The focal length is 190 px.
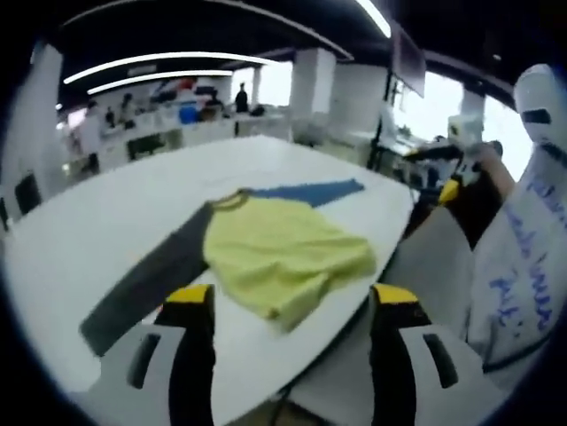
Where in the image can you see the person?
(523, 257)

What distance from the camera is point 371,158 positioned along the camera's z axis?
110.0cm

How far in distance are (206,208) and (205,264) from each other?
0.20 m

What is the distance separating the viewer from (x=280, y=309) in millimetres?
229

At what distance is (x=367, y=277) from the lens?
33.8cm

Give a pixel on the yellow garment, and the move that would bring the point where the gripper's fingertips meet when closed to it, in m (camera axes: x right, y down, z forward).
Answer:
(283, 253), offset (-0.009, 0.037, 0.241)

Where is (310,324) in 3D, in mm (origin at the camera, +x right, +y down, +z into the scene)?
(32, 177, 250)

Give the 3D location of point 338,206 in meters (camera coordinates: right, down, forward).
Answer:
(0.150, -0.007, 0.567)

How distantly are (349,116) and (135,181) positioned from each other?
517.1 centimetres

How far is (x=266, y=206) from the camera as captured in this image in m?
0.52

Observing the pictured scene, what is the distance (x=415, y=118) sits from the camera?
317.2 centimetres

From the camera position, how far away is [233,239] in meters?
0.39

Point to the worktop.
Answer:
[106, 204]

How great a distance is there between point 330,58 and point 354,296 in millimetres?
5184

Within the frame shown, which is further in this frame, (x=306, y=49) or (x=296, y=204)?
(x=306, y=49)

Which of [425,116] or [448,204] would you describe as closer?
[448,204]

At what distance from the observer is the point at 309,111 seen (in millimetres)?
4096

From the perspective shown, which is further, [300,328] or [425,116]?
[425,116]

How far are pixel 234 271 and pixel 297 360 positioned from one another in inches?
7.21

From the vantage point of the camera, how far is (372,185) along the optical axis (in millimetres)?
749
